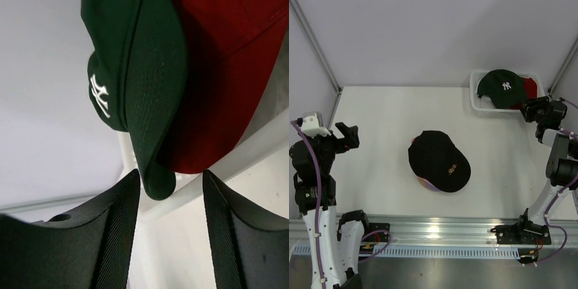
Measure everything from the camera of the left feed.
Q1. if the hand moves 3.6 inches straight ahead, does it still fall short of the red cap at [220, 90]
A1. No.

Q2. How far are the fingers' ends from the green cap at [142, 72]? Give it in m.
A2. I estimate 0.065 meters.

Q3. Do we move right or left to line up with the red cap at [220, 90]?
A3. The answer is right.

